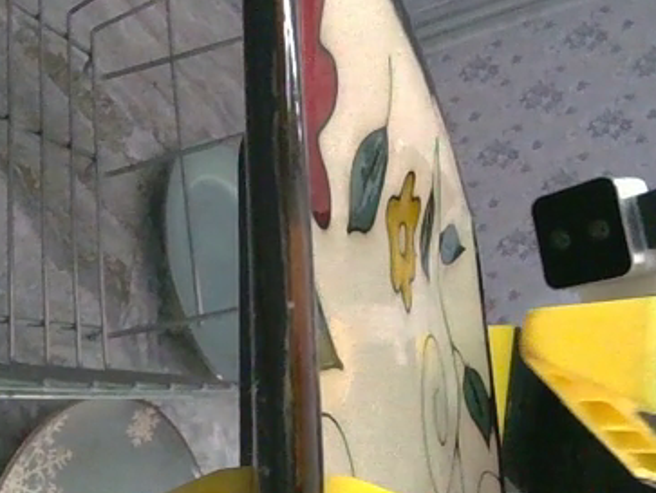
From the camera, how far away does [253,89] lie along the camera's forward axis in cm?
7.2

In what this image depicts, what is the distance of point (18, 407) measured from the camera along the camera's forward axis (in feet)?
1.217

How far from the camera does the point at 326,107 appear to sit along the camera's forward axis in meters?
0.114

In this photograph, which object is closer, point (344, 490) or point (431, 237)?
point (344, 490)

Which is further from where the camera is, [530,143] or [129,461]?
[530,143]

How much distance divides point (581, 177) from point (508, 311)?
17.8cm

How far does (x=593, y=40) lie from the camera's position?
872mm

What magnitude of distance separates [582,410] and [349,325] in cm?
11.6

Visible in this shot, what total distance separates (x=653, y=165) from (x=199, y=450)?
1.975 ft

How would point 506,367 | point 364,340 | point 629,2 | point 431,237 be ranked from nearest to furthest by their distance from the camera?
point 364,340
point 431,237
point 506,367
point 629,2

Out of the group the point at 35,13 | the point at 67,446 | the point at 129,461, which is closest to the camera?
the point at 67,446

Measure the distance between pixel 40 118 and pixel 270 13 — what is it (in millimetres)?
406

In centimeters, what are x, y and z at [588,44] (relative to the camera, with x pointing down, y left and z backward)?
(-24.4, -31.3, -87.4)

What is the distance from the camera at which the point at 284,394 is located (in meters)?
0.065

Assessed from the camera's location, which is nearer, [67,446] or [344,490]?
[344,490]

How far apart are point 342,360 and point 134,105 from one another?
0.478 m

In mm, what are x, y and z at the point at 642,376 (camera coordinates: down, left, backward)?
(35, -84, -196)

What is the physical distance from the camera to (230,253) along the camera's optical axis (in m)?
0.628

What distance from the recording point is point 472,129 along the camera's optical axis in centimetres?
90.4

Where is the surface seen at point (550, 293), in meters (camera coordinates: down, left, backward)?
(0.054, -0.255, -0.836)

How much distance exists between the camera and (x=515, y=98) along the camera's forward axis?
2.930ft

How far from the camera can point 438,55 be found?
940mm

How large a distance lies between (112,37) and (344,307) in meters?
0.488
